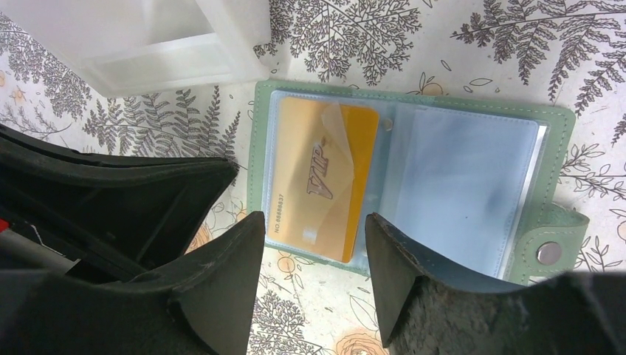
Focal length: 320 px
Operator: Do you know how far the fingertips are from the orange VIP credit card at (318, 177)? Tell me briefly.
Robot: The fingertips are 1.4 inches from the orange VIP credit card at (318, 177).
Operator: how far is the grey-green card holder at (562, 126) off the gripper centerline, left or right? Tell me briefly.
Robot: Looks like 4.4 inches to the right.
Operator: What distance along the pointing axis separates the jaws from the grey-green card holder at (562, 126)? Tell me briefly.
Robot: Roughly 1.1 inches.
